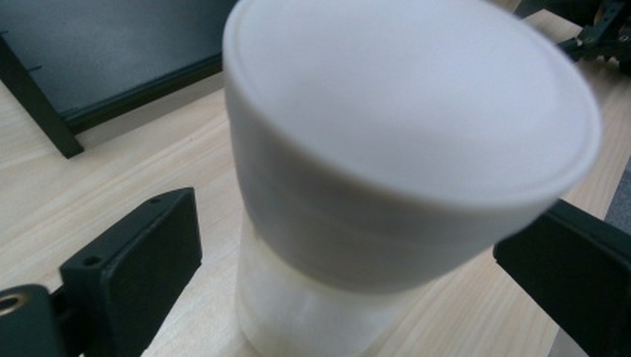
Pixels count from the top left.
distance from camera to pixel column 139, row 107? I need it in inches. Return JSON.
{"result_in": 8.0}
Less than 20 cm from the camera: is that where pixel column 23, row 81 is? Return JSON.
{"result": true}
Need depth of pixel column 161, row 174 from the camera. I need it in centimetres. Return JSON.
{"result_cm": 17.9}
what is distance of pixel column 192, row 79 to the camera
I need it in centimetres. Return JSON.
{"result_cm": 22.4}
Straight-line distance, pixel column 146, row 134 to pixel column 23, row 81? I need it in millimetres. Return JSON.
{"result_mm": 62}
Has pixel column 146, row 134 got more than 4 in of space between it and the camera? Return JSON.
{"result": true}
